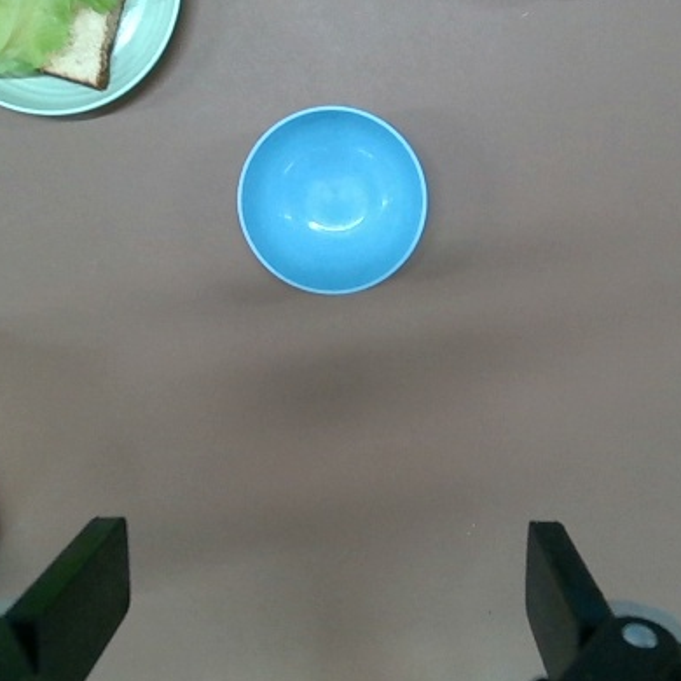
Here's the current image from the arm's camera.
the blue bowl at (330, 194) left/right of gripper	Left.
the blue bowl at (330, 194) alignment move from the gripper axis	Left: 2.3 centimeters, up: 9.6 centimeters.
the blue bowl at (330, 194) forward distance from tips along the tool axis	36.1 centimeters.
